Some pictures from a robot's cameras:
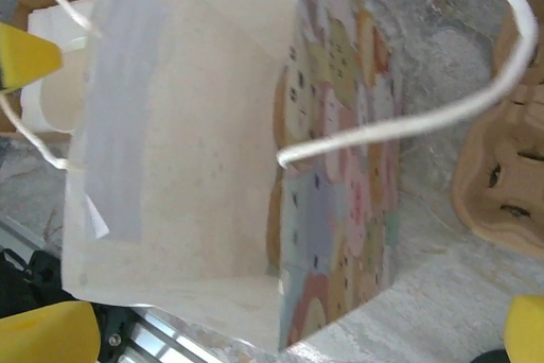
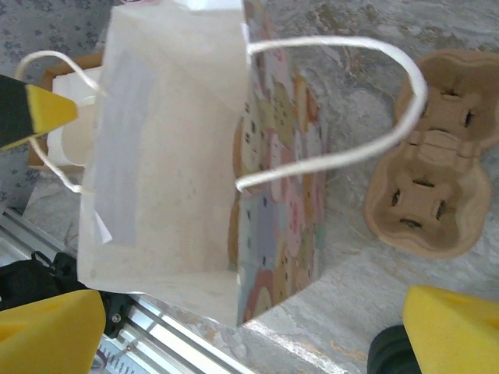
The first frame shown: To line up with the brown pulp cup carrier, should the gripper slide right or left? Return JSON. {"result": "right"}
